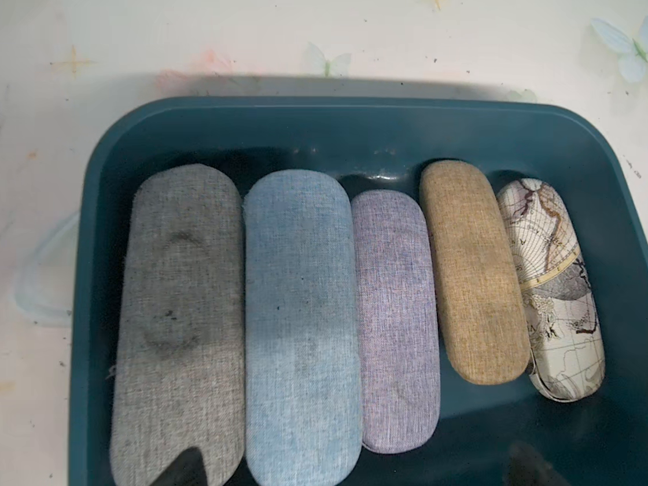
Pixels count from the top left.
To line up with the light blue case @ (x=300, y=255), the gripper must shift left.
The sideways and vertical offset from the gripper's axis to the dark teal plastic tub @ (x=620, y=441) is 18cm right and 15cm down.
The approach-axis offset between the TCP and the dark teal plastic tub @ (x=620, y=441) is 11cm.
